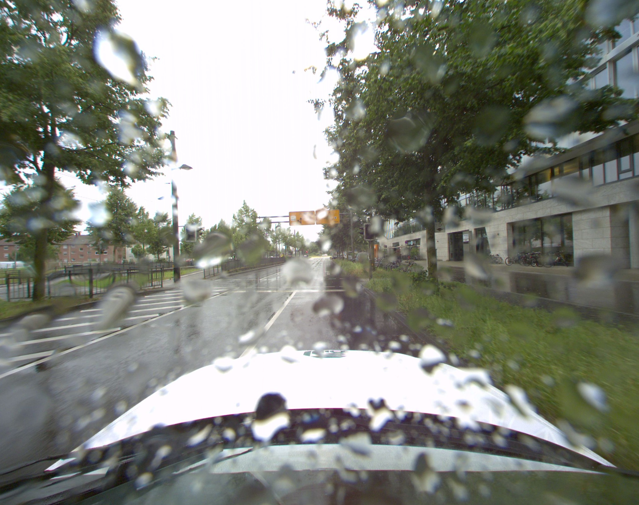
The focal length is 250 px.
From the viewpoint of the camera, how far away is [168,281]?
603 inches

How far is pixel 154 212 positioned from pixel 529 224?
5591 cm

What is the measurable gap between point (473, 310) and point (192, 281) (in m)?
15.4

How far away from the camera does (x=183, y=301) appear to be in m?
8.88

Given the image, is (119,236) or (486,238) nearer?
(486,238)

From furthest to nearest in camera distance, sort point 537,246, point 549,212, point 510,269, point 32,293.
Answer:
point 537,246 → point 549,212 → point 510,269 → point 32,293

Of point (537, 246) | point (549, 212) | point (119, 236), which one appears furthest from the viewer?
point (119, 236)

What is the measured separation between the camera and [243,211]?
91.4 feet

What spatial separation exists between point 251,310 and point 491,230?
25.8 metres

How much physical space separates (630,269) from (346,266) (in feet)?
55.8

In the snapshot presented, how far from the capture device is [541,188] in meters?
19.6

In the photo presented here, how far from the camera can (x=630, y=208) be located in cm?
1398

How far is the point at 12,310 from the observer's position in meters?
6.89

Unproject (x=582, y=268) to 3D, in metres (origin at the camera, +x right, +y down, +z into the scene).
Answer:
(15.32, 0.92, 14.71)

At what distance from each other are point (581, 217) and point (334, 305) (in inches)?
926

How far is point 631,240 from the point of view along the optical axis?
14002 millimetres

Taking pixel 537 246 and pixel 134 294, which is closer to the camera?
pixel 134 294

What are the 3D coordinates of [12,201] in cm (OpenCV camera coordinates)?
(-3126, -510, 2593)

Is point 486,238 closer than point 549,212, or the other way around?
point 549,212

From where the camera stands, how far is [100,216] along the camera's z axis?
35946mm

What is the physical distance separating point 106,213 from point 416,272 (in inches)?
1820

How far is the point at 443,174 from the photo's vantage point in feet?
15.8

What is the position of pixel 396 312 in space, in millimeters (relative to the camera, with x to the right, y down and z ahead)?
(1937, 1488, 6379)
